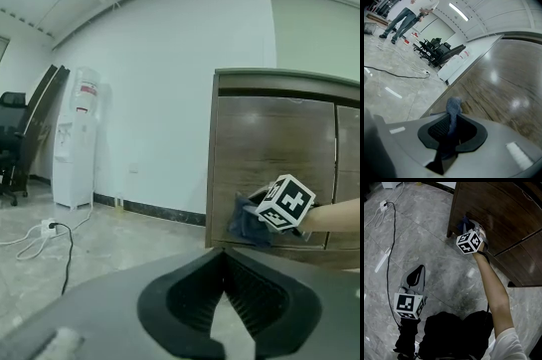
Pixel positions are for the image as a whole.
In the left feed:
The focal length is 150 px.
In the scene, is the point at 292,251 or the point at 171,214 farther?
the point at 171,214

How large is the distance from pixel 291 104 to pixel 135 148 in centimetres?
109.9

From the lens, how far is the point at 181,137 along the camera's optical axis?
1.019 meters

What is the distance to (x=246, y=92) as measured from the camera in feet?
1.196

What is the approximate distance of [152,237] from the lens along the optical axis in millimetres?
853

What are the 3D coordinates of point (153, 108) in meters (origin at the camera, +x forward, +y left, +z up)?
(1.106, 0.218, 0.541)

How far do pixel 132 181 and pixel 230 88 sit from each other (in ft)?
3.418

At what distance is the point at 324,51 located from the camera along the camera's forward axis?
0.614 metres

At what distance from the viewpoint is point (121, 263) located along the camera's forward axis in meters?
0.599

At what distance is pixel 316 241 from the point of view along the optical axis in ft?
0.992

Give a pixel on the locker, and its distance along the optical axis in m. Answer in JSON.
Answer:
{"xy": [297, 138], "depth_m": 0.313}

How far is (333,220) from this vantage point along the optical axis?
0.169 meters

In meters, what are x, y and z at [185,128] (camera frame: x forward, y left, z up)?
(1.002, -0.029, 0.359)

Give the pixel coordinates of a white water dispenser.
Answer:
[79,138]

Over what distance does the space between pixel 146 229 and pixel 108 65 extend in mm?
1650

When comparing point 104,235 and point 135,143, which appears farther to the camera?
point 135,143

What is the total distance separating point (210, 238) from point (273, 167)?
0.934 feet

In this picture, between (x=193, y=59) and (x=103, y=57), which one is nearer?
(x=193, y=59)

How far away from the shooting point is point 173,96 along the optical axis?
103.0cm

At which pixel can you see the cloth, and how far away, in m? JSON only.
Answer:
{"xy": [243, 221], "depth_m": 0.367}
